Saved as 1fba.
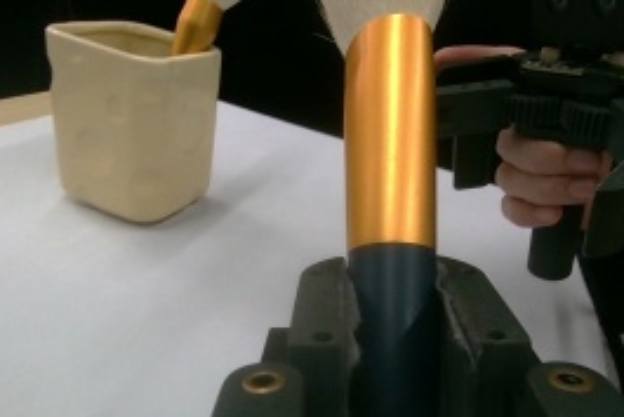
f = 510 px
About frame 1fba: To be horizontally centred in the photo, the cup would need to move right.
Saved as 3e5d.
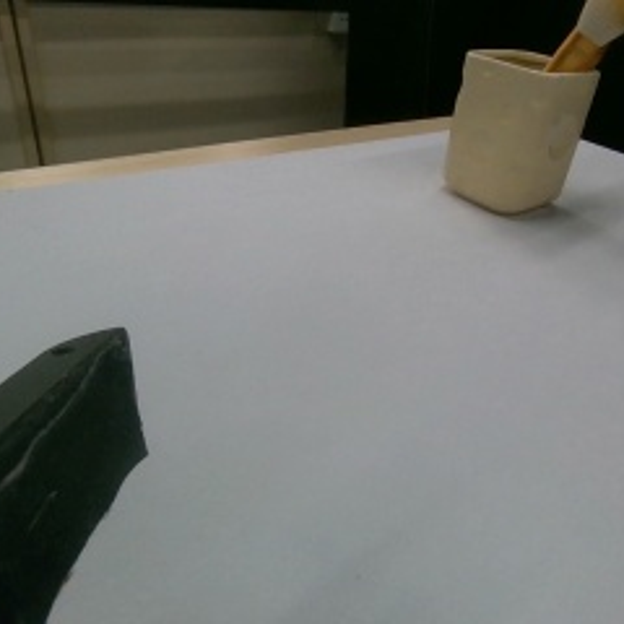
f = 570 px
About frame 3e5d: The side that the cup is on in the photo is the right.
